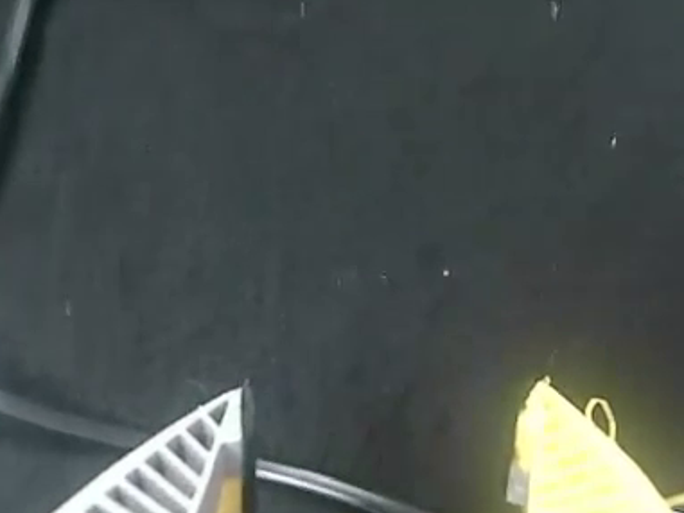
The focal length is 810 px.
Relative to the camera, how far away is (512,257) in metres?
0.202

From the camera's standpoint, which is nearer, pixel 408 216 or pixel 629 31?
pixel 408 216

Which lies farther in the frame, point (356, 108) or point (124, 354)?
point (356, 108)

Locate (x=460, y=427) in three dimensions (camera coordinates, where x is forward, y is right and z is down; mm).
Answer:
(183, 27, 39)

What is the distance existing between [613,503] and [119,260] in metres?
0.131

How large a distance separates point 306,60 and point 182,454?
139mm

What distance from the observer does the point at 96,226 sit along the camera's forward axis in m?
0.196

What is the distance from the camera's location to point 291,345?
18.7 centimetres

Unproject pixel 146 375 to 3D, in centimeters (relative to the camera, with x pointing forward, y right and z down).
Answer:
(18.2, -4.4, 2.7)

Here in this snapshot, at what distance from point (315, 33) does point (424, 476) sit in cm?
12.3

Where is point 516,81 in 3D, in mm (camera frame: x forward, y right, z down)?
(226, 47, -48)

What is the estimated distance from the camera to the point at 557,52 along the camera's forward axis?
0.758ft

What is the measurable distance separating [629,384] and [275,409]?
8.3cm

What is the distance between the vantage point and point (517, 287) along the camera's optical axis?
199 mm

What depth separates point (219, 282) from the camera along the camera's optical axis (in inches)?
7.59

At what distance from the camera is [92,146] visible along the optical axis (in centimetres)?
20.5

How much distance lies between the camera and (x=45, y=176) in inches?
7.90

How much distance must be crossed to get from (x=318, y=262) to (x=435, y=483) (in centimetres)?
5.8

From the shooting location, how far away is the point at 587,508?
9.6 cm

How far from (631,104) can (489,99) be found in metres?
0.039

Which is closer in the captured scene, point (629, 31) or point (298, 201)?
point (298, 201)
